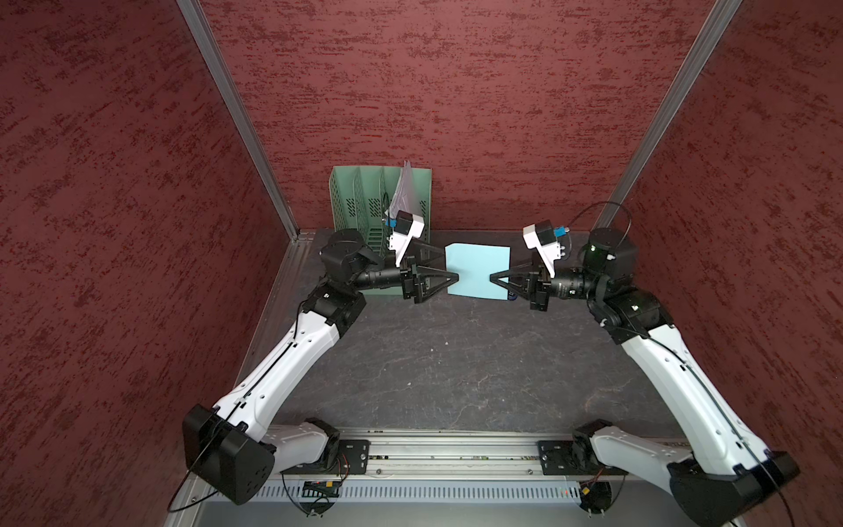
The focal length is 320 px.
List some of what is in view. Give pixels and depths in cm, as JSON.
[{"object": "aluminium base rail", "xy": [400, 453], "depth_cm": 77.7}]
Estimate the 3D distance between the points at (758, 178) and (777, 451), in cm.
55.2
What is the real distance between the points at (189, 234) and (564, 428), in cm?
102.0
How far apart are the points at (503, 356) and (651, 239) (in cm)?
58.2
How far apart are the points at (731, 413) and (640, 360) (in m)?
0.108
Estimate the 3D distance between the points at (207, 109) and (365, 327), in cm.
70.8
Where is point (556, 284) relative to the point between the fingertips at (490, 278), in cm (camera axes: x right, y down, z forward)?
10.4, 0.8, -5.2
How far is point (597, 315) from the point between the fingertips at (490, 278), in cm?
18.6
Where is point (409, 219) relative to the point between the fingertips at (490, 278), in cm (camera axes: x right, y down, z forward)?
-14.6, -10.1, -6.5
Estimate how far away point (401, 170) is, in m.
0.987
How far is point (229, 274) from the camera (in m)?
0.874
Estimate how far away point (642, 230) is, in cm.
101.8
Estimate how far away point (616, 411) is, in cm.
82.9
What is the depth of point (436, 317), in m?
0.999
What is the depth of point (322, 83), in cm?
84.9
